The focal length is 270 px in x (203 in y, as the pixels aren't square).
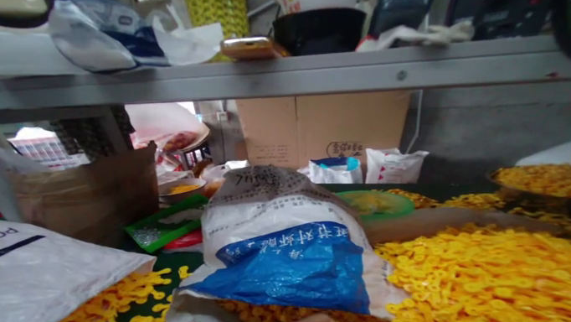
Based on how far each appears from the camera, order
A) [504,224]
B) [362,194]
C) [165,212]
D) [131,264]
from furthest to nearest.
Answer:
1. [362,194]
2. [165,212]
3. [504,224]
4. [131,264]

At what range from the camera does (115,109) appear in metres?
0.769

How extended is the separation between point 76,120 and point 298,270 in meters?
0.745

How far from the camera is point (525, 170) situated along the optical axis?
36.27 inches

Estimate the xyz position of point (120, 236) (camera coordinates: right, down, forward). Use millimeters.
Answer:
(-456, 275, 672)

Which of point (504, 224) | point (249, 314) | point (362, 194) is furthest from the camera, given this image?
point (362, 194)

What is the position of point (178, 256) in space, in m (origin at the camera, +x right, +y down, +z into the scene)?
(-0.281, 0.331, 0.632)

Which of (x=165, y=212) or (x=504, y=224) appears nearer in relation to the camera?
(x=504, y=224)

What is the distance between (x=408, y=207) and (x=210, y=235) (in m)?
0.555

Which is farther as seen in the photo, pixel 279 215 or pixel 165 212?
pixel 165 212

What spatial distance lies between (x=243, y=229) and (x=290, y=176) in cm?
20.3

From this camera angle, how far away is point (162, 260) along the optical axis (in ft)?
2.064

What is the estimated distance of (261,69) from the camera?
1.154ft

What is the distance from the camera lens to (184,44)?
0.366m

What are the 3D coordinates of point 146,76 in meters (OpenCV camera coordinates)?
(-0.176, -0.134, 0.372)

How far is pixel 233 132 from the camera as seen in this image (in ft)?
8.123

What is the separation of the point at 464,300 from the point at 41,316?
1.806 ft

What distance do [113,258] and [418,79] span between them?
58.5 cm

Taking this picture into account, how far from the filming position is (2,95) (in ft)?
1.342

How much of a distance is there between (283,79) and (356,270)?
36.8 centimetres

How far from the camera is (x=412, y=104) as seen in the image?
85.90 inches

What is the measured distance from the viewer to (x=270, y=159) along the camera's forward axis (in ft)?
8.394
